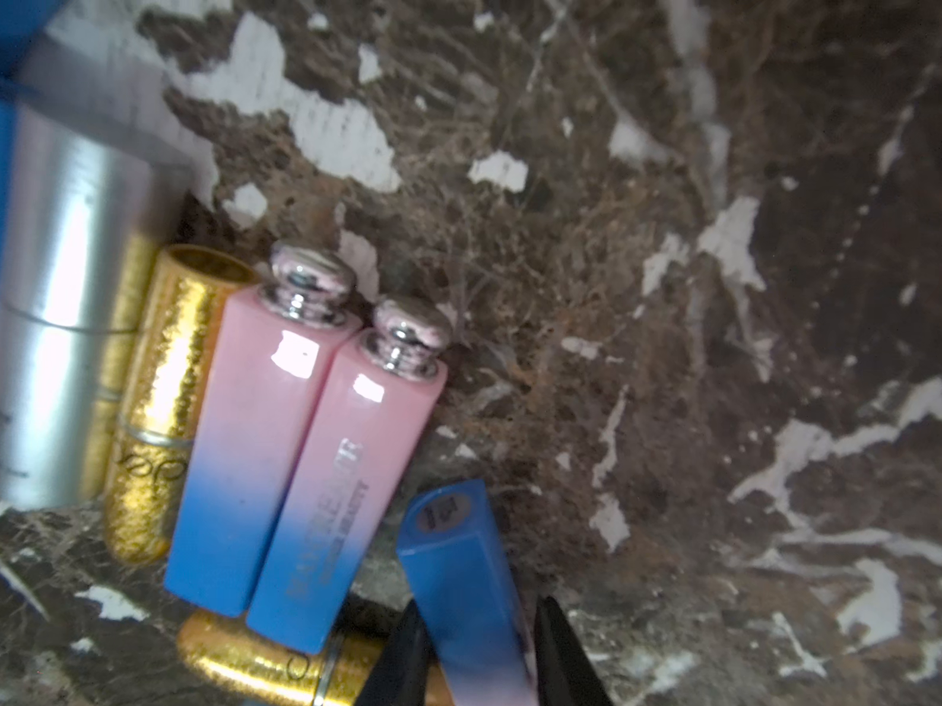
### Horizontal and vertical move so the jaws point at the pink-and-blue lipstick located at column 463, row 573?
left by 4 mm / up by 14 mm

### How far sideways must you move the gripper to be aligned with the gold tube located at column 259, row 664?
left by 57 mm

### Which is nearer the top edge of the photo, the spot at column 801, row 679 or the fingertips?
the fingertips

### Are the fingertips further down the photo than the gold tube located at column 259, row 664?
no

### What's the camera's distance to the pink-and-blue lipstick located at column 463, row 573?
82 mm

